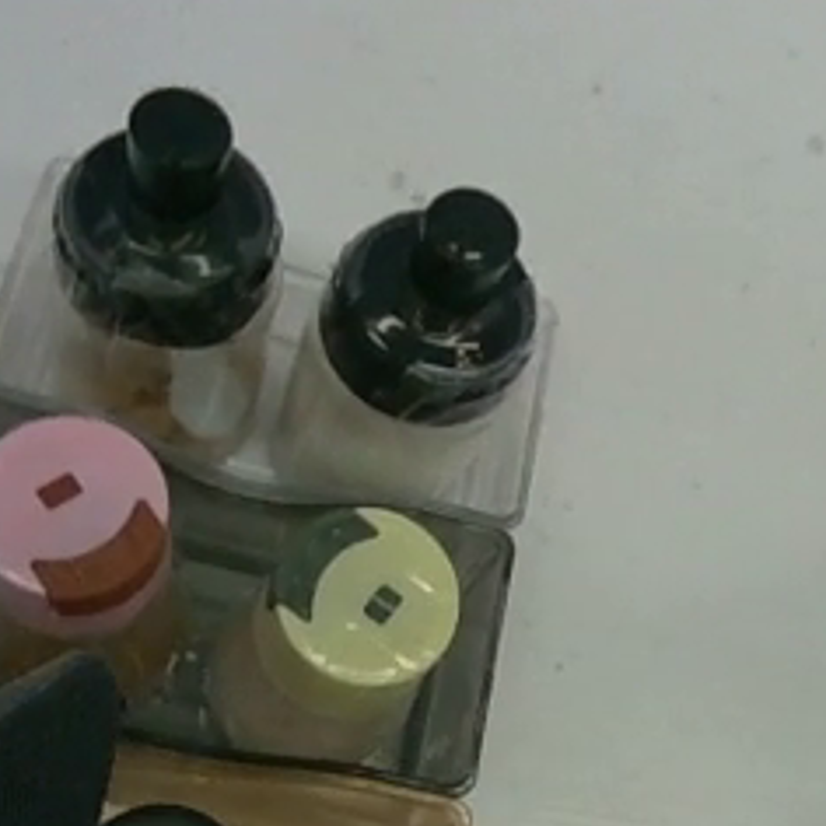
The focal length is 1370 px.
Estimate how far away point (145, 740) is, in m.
0.39
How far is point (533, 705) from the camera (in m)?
0.46
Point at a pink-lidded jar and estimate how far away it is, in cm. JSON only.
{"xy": [68, 568], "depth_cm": 32.0}
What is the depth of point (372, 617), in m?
0.34
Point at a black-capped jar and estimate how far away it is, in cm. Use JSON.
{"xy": [162, 229], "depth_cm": 34.5}
